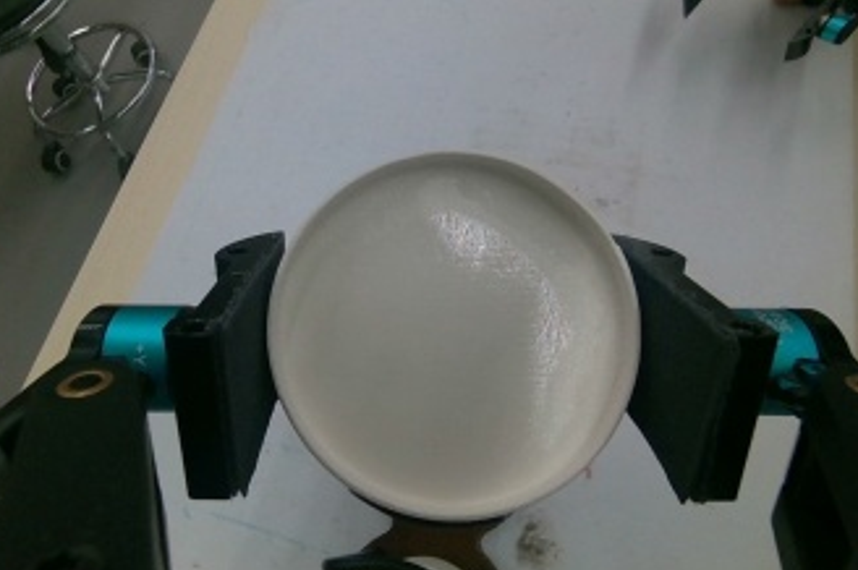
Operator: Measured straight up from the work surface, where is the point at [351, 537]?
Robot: It's 0.0 cm up.
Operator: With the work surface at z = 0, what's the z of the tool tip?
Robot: The drop is 27.7 cm.
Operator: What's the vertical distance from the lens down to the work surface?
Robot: It's 38.4 cm up.
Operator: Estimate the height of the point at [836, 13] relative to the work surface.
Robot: It's 7.9 cm up.
